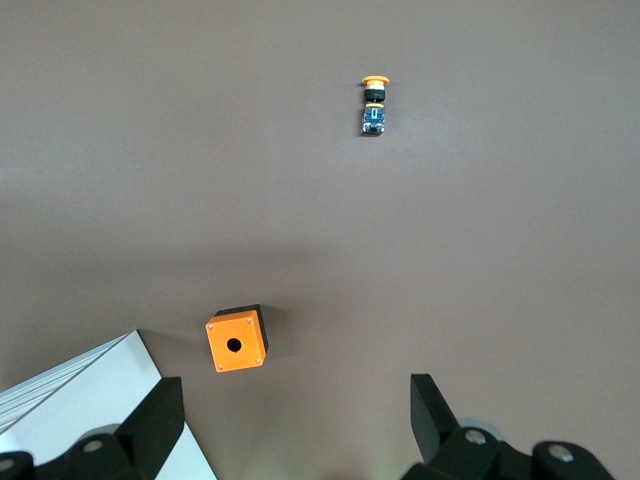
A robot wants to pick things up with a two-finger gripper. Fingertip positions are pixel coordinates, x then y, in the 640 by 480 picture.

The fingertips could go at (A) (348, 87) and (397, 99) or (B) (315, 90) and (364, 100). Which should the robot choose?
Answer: A

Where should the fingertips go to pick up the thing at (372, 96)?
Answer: [[357, 106], [389, 108]]

